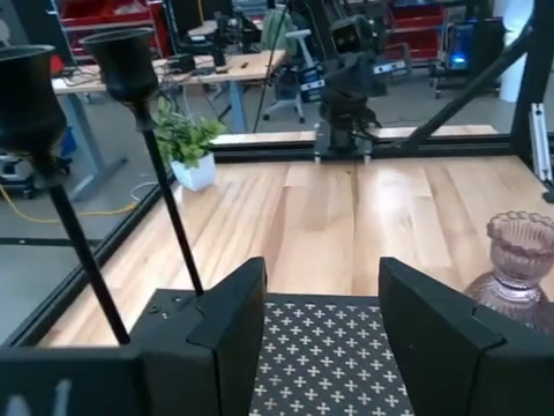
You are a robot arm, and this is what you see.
Query: Which one is closer up, the pink holder @ column 521, row 257 or the spot at pixel column 480, row 249?
Result: pink holder @ column 521, row 257
Query: The spot at pixel column 39, row 332 — depth? Give it in centimeters.
Result: 48.0
Query: Has the spot at pixel column 151, row 368 got more than 5 centimetres of space between it and the camera? True or false?
Result: False.
Query: How far are the pink holder @ column 521, row 257 and the spot at pixel column 39, row 332 from each other? Give it in centimeters.
Result: 53.5
